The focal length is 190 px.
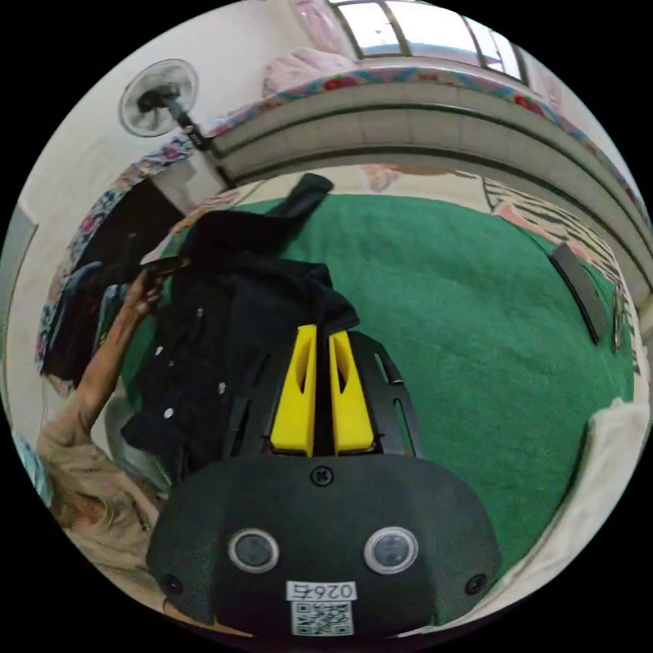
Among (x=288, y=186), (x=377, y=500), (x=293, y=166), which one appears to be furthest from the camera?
(x=293, y=166)

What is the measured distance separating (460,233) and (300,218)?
1.047 ft

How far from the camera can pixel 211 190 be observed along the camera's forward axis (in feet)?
3.578

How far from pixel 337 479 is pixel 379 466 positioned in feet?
0.041

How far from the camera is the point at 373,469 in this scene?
4.5 cm

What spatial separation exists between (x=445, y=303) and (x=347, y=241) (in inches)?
7.69

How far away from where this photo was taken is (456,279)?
23.8cm

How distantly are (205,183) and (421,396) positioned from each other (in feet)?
5.896

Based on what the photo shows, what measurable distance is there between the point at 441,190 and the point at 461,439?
49.1cm

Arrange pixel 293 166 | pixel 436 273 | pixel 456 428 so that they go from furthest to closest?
pixel 293 166 > pixel 436 273 > pixel 456 428

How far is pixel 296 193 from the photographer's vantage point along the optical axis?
38.5 cm

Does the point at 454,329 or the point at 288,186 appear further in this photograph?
the point at 288,186

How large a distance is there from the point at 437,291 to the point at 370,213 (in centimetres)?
20.9

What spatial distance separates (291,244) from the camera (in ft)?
1.198

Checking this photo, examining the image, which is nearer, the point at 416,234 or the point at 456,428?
the point at 456,428

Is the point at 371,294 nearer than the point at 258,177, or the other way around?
the point at 371,294

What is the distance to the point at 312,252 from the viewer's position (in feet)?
1.114

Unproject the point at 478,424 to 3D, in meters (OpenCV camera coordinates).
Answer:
(0.175, 0.109, 0.165)

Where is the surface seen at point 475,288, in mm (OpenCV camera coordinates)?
(212, -62, 224)

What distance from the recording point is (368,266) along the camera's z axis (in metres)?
0.291

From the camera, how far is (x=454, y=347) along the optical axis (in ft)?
0.681

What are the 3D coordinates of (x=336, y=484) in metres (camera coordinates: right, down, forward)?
(0.002, 0.042, 0.042)

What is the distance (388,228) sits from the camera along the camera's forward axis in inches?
11.93
